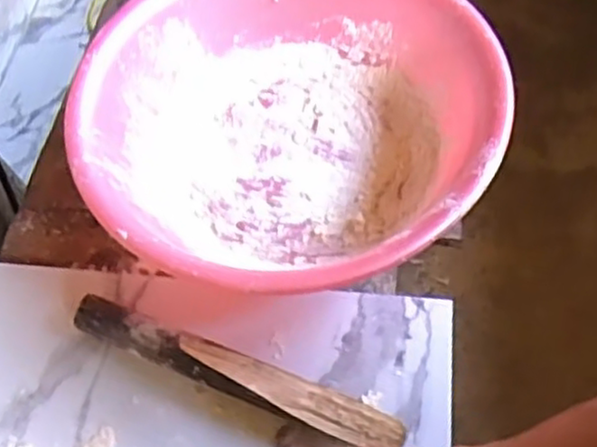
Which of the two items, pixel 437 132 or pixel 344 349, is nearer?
pixel 344 349

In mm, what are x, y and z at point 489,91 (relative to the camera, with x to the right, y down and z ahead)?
(182, -126, 677)

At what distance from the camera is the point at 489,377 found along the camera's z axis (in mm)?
1498

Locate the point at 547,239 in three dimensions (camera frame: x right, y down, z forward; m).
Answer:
(0.595, 0.038, 1.709)

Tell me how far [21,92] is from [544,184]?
1395 millimetres

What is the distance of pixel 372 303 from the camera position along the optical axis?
67.1cm

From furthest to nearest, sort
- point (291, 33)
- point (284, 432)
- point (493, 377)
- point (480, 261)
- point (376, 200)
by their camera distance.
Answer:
point (480, 261), point (493, 377), point (291, 33), point (376, 200), point (284, 432)

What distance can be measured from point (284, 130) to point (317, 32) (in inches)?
5.41

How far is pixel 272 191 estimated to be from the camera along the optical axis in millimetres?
753

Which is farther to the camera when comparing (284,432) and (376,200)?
(376,200)

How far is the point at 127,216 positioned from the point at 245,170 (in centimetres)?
17.6

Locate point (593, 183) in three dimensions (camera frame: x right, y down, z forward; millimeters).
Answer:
(741, -100, 1786)

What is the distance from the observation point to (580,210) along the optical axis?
1.75 meters

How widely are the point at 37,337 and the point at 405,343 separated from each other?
338 millimetres

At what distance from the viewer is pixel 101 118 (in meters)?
0.70

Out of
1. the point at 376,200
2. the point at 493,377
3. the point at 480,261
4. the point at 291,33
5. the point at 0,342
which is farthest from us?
the point at 480,261

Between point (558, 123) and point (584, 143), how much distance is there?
83 millimetres

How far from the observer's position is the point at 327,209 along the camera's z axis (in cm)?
73.4

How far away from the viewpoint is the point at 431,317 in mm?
659

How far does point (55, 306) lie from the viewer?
687 millimetres

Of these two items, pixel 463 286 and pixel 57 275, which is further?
pixel 463 286

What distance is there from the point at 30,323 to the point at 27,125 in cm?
136.0

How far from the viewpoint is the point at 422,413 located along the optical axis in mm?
618
